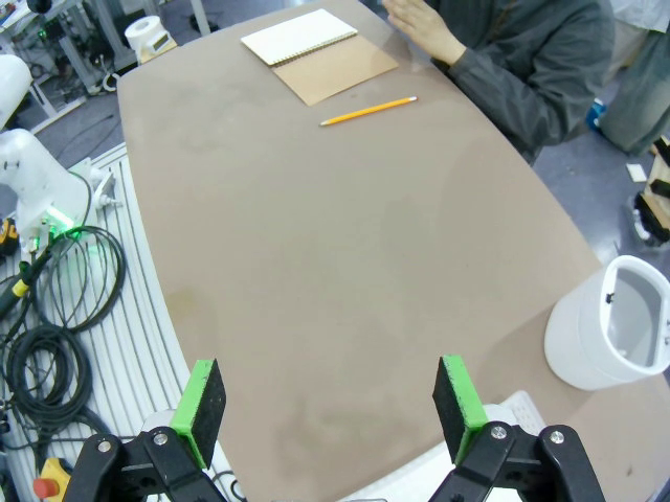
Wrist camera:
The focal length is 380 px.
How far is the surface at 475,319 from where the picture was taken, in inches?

18.3 inches.

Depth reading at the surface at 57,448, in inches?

20.1 inches.

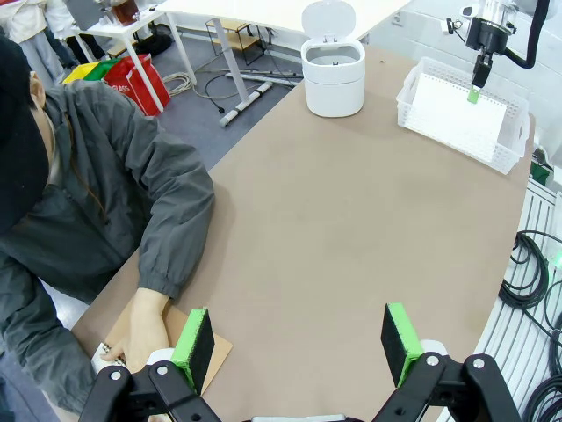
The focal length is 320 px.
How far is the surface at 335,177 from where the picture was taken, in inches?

23.5 inches.

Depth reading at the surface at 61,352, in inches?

16.9 inches.

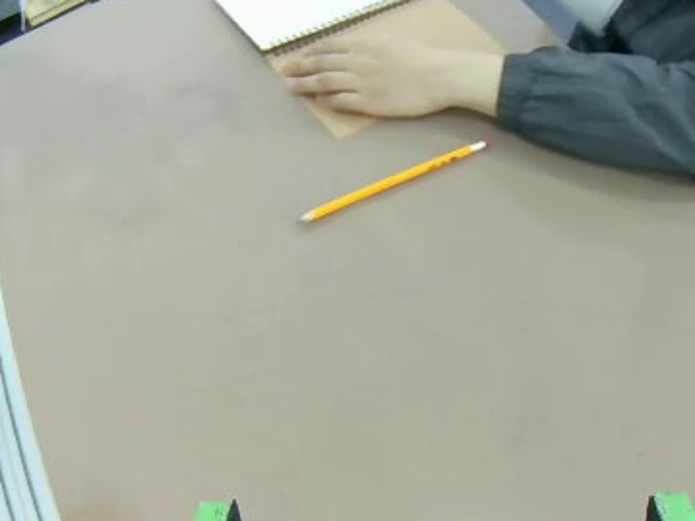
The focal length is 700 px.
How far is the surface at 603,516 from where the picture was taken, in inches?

16.9 inches.

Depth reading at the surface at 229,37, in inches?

28.4 inches.

